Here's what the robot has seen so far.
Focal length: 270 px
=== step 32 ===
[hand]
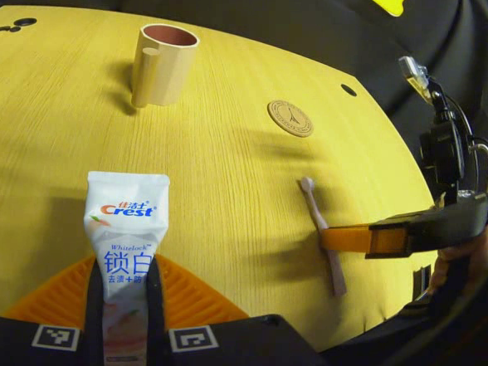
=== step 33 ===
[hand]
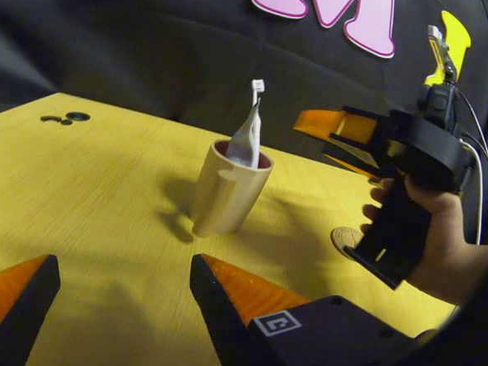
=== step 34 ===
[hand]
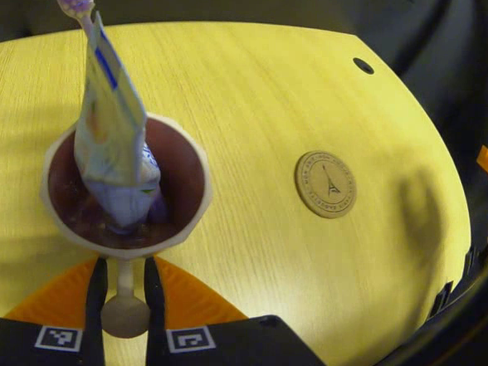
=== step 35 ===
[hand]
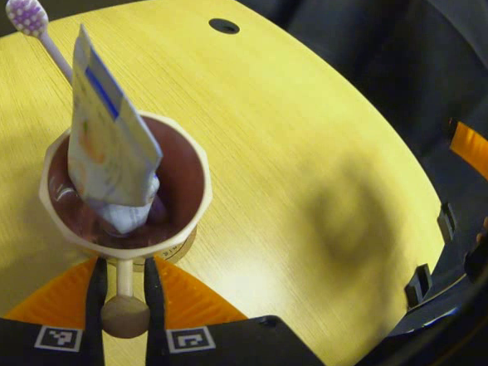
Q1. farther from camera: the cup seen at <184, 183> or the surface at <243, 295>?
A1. the surface at <243, 295>

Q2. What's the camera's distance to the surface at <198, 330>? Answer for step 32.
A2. roughly 8.0 cm

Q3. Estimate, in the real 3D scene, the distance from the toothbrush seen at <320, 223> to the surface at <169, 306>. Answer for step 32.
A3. roughly 26.6 cm

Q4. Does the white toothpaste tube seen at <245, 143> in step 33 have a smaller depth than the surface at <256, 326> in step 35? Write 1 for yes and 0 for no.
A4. 0

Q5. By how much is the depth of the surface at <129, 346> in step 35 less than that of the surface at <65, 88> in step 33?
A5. 34.6 cm

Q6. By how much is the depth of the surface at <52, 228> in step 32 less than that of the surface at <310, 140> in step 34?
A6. 15.4 cm

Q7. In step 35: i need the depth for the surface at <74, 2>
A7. roughly 22.9 cm

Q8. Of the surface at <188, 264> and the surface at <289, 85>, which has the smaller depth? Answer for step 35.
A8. the surface at <188, 264>

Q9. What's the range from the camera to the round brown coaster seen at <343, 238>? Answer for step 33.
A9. roughly 40.4 cm

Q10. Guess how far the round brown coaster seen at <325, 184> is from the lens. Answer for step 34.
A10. roughly 31.3 cm

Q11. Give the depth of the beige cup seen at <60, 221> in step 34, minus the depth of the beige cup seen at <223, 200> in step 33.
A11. -17.2 cm

